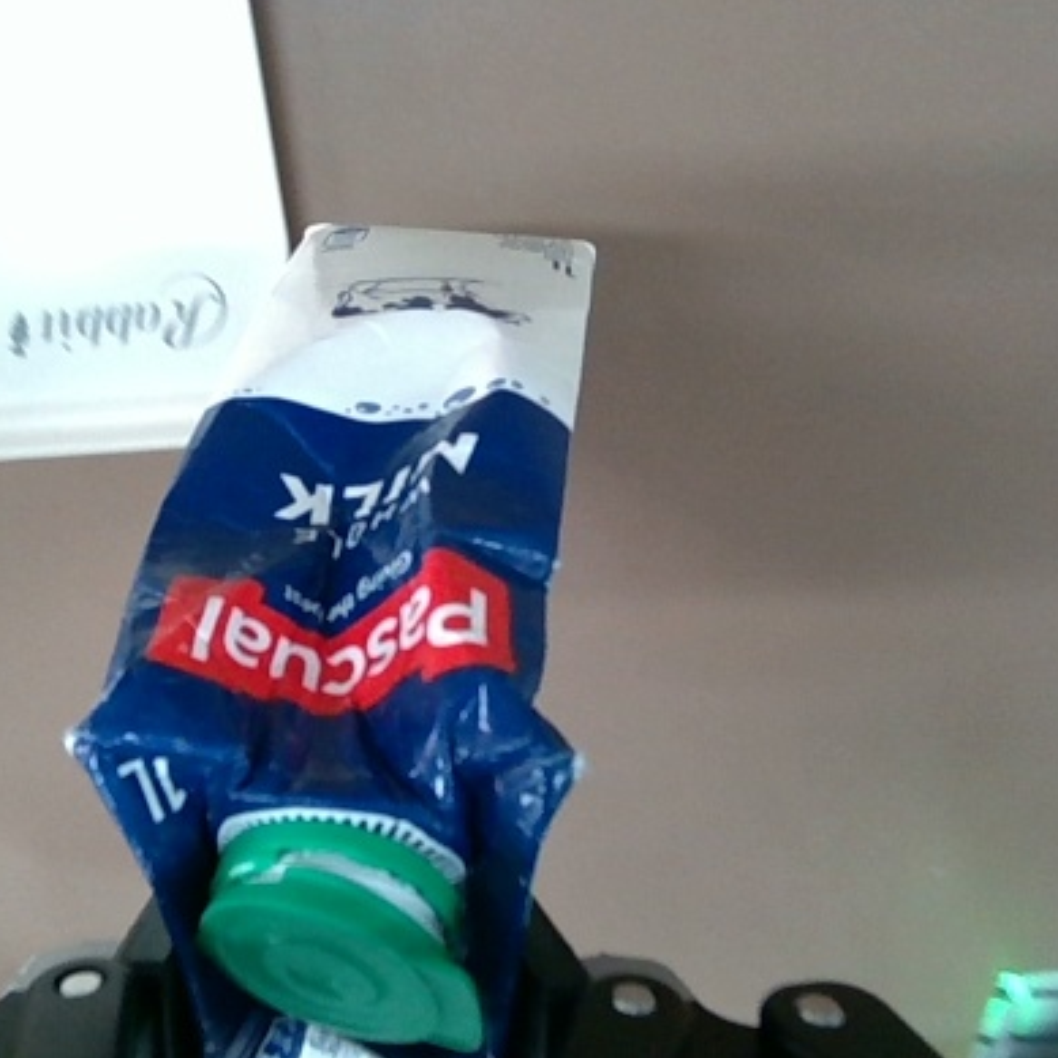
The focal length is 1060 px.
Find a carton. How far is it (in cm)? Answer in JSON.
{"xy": [357, 602], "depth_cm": 14.7}
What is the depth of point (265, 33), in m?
0.338
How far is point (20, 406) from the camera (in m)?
0.410
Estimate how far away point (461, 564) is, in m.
0.141
